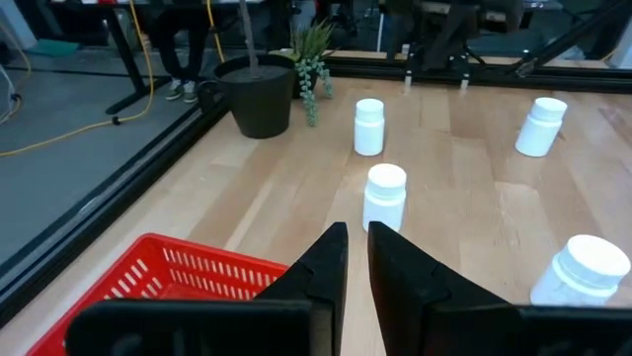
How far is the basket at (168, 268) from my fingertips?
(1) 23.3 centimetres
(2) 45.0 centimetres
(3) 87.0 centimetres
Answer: 1
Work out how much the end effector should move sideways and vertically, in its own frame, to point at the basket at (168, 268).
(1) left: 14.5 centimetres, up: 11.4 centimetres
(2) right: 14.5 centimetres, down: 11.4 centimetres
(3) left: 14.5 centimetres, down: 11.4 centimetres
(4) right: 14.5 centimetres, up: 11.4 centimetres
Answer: 3
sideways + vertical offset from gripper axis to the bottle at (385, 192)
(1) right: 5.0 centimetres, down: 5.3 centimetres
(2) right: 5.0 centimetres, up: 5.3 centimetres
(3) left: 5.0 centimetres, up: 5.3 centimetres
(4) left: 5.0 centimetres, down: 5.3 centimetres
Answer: 1
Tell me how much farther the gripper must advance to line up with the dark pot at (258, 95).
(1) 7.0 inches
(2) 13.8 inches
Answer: 2
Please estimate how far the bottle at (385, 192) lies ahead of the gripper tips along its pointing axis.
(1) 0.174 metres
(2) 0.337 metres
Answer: 1
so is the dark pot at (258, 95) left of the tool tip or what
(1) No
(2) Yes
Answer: 2
